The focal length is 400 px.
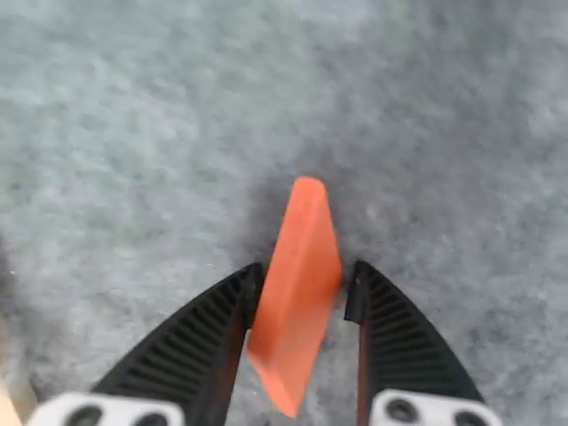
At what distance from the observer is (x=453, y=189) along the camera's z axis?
0.122 m

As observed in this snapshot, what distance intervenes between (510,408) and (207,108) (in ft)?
0.470

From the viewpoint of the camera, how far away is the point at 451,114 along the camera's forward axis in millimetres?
117

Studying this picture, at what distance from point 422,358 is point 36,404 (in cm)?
12.4

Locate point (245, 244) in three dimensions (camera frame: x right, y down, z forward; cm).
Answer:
(-1.1, 1.1, 12.3)

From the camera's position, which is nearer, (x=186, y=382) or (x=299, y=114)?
(x=186, y=382)

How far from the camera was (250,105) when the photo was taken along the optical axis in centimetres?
11.4

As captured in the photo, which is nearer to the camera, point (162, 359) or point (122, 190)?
point (162, 359)

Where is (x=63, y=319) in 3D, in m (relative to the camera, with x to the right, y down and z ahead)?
(-0.068, 0.035, 0.126)

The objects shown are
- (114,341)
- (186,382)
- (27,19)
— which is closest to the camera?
(186,382)

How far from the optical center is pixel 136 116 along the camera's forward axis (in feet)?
0.372

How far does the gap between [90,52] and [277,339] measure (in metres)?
0.091

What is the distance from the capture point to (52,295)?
124 mm

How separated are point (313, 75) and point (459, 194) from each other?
5.6cm

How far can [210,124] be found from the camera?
11.5 centimetres

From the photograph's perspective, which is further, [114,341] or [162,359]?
[114,341]

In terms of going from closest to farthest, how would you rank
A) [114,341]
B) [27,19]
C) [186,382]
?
[186,382] < [27,19] < [114,341]

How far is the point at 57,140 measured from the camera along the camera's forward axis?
11.4 cm

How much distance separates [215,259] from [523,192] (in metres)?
0.096

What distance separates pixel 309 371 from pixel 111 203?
7.8 centimetres

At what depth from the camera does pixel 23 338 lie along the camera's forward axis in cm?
12.7

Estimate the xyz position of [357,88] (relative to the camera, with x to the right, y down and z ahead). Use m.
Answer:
(0.022, -0.034, 0.114)

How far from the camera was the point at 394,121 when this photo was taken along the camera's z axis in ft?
0.383
